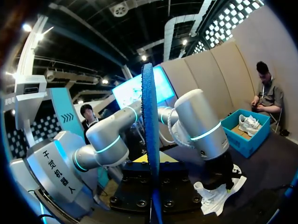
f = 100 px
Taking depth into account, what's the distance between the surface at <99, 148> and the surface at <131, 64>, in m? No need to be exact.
6.2 m
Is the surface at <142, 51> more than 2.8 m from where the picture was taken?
Yes
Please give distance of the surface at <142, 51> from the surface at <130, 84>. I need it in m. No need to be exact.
4.3 m
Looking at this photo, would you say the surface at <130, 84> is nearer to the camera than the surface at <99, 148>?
No
